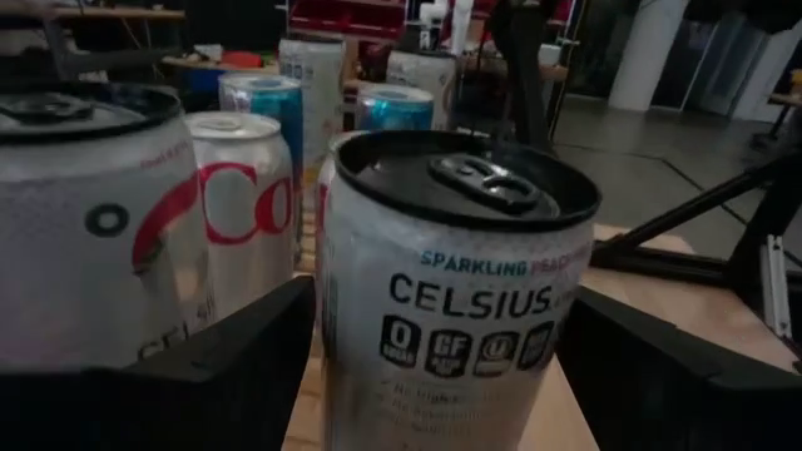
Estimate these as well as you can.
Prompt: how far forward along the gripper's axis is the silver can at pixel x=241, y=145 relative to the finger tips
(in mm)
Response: 90

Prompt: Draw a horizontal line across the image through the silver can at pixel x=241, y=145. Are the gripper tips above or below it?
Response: below

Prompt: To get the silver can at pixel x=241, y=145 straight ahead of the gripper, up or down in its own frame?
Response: up

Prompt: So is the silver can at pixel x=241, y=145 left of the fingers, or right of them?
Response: left

